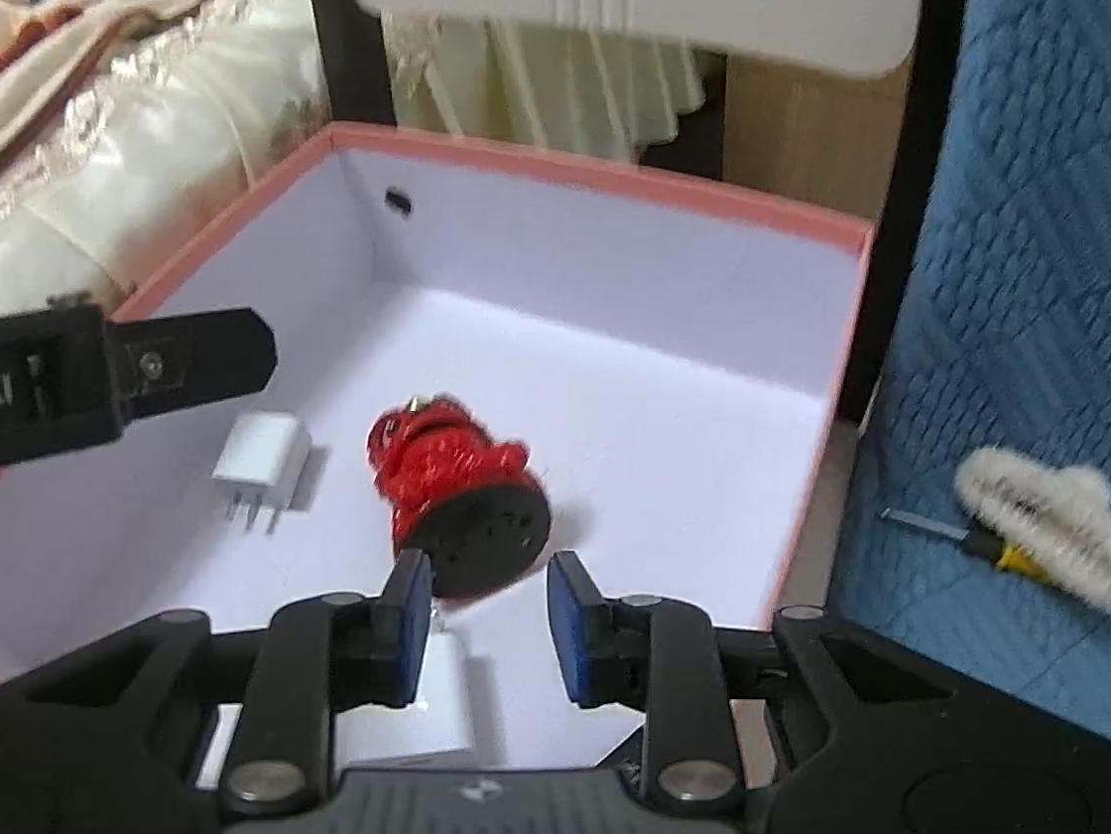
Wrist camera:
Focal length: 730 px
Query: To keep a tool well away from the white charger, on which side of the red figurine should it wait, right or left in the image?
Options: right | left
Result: right
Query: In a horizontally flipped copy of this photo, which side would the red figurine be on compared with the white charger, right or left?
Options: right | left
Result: left
